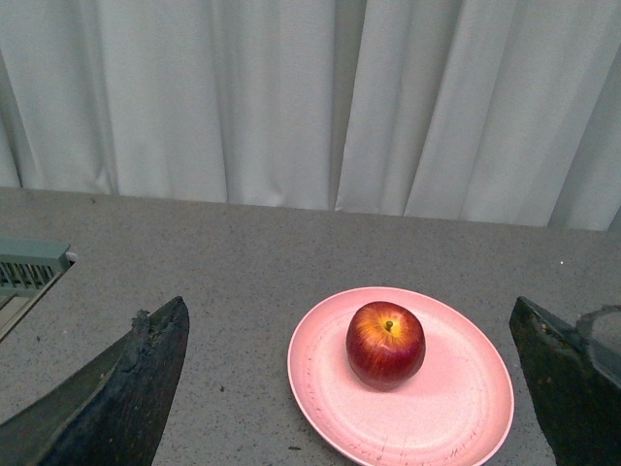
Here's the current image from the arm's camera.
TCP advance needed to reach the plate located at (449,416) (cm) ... 15.7
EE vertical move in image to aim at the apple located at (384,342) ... down
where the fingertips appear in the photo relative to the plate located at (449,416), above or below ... above
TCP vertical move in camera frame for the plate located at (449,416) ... down
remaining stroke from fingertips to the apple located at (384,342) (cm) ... 18.6
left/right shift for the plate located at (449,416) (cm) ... right by 12.5
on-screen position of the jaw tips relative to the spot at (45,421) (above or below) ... above
